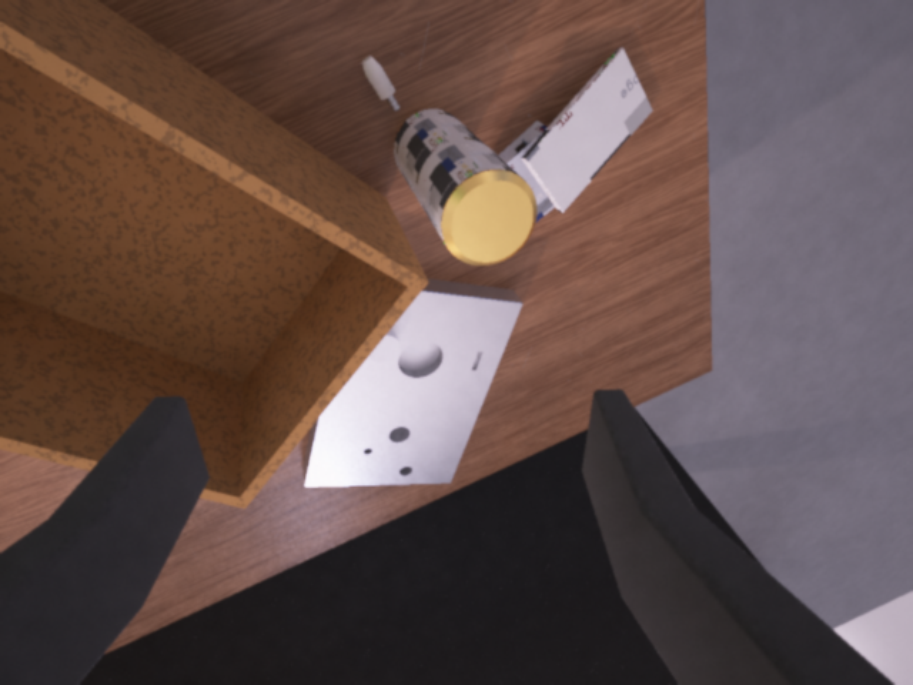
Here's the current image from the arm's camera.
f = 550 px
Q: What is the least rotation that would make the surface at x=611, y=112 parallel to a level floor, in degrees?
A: About 15 degrees.
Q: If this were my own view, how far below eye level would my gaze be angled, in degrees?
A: About 51 degrees.
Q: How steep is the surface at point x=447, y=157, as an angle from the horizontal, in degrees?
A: About 90 degrees.
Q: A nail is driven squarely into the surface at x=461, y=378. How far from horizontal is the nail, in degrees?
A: About 90 degrees.
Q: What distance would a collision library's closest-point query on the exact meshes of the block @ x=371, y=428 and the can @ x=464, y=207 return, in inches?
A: About 3 inches.
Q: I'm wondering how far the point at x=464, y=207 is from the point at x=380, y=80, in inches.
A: About 5 inches.
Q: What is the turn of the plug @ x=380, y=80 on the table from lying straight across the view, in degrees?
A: About 61 degrees.
